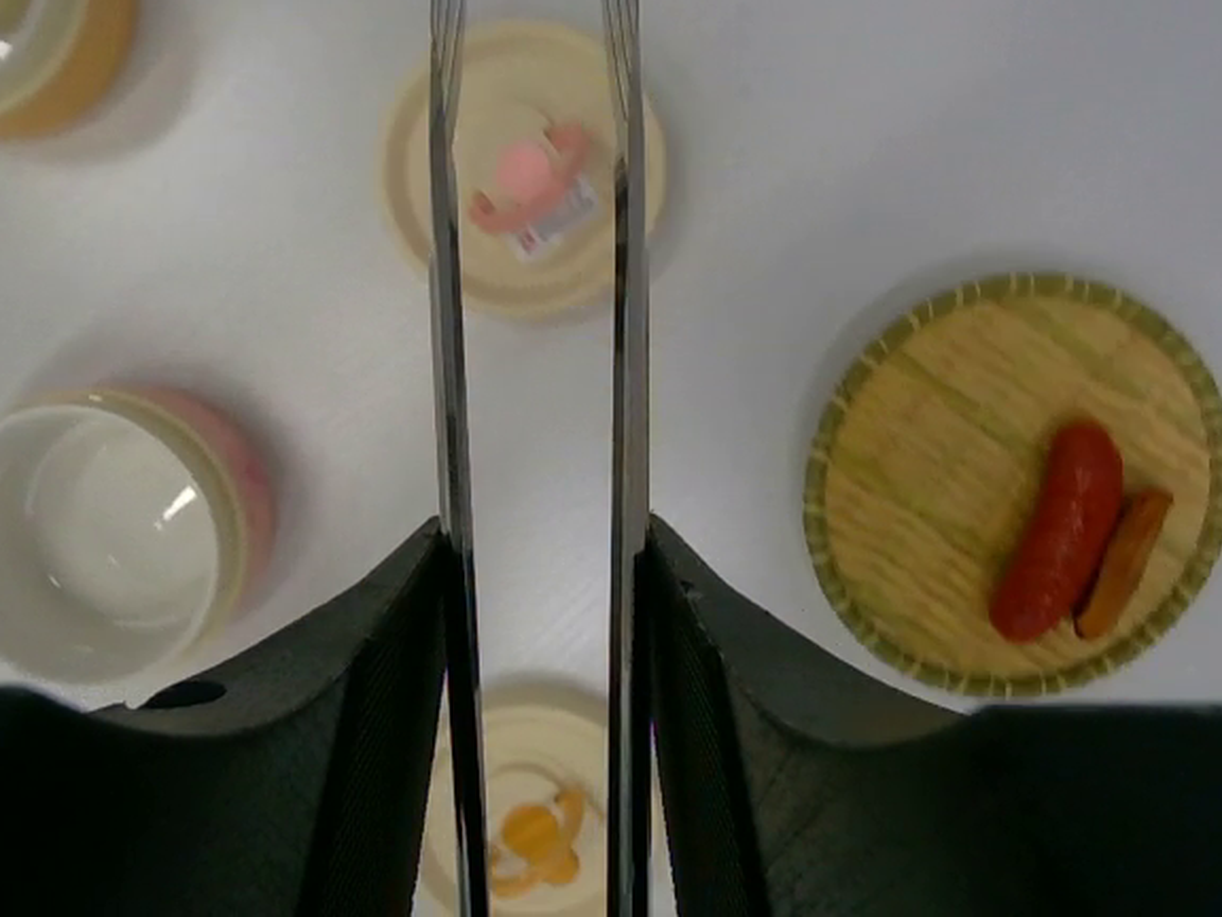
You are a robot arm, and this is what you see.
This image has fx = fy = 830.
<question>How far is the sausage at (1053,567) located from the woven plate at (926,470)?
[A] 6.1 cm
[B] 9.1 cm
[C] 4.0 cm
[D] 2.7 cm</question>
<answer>A</answer>
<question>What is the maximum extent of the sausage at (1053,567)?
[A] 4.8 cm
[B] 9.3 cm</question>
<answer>B</answer>
